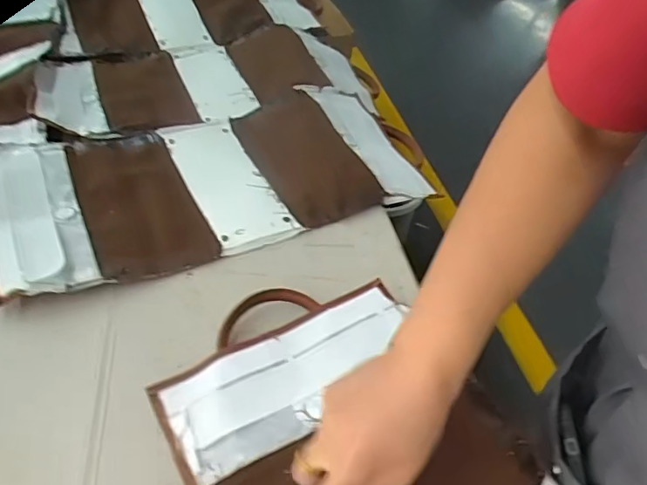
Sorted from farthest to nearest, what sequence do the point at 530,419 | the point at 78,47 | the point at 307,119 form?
1. the point at 78,47
2. the point at 307,119
3. the point at 530,419

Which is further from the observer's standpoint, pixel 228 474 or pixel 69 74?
pixel 69 74

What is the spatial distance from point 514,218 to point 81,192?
474 millimetres

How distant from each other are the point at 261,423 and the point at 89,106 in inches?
21.58

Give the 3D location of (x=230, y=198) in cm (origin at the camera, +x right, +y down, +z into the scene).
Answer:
(-10.8, -5.1, 63.8)

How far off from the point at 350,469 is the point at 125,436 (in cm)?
20.3

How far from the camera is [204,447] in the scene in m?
0.406

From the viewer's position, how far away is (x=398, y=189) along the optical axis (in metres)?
0.683

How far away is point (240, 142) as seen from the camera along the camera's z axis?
72.3 cm

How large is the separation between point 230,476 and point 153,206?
31.7 centimetres

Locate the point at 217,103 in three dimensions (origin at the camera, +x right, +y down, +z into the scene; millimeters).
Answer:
(-154, -202, 793)

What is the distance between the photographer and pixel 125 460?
16.00 inches

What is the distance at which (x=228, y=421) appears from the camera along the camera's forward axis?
42.1 cm

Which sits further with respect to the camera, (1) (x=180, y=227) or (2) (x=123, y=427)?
(1) (x=180, y=227)

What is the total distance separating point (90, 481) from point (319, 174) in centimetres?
40.6

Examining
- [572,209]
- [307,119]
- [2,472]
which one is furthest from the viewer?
[307,119]

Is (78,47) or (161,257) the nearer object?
(161,257)

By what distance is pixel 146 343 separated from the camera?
478 millimetres

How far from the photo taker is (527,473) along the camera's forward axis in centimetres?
41.1

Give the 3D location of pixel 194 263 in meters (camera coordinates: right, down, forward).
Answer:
(-0.132, 0.022, 0.563)

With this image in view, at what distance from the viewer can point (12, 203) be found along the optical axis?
575 mm

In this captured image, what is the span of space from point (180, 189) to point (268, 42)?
406mm

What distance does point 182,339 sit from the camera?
18.97 inches
